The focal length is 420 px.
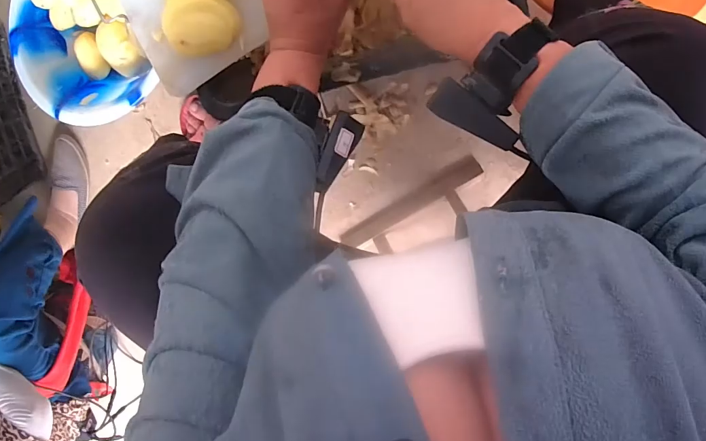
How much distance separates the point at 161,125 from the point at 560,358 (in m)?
0.736

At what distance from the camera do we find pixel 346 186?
0.744 metres

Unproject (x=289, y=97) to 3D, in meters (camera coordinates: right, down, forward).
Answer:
(-0.053, -0.097, 0.323)

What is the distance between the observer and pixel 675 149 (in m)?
0.205

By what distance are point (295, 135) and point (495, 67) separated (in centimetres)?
15.3

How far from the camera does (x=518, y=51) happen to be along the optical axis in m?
0.236

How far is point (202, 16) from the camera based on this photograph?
0.360 m

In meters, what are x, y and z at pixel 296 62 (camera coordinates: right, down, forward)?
(-0.052, -0.134, 0.340)

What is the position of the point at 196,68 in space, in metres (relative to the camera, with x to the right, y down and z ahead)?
(-0.168, -0.151, 0.391)

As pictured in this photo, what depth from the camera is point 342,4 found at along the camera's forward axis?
1.105 feet

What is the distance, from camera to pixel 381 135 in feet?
2.325

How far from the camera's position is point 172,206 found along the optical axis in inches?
11.69

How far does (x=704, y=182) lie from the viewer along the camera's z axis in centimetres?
19.1

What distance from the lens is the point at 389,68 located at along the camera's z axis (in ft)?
1.381

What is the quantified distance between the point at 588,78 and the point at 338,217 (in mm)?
581
